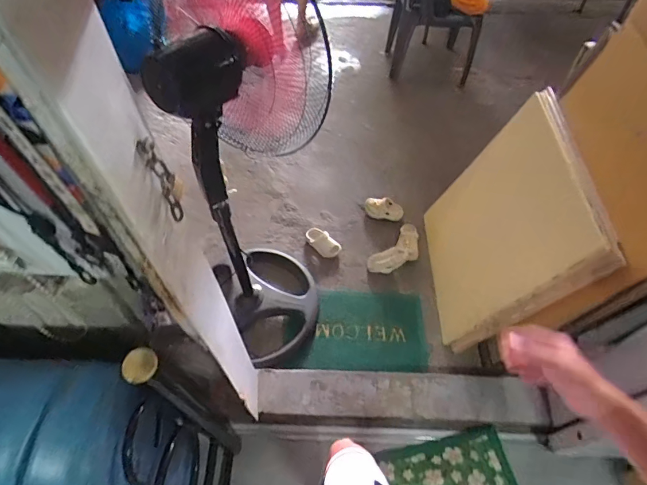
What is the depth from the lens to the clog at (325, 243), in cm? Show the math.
Opposite edges: (308, 229), (336, 256)
True size across the view ≈ 16.0 cm
Size in the image = sqrt((336 - 308)^2 + (256 - 229)^2) = 39 px
Focal length ≈ 410 px
Depth = focal length * true size / size in the image = 410 * 16.0 / 39 = 168.2 cm
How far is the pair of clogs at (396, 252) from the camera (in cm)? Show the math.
Opposite edges: (369, 272), (416, 227)
True size across the view ≈ 25.8 cm
Size in the image = sqrt((416 - 369)^2 + (272 - 227)^2) = 65 px
Depth = focal length * true size / size in the image = 410 * 25.8 / 65 = 162.7 cm
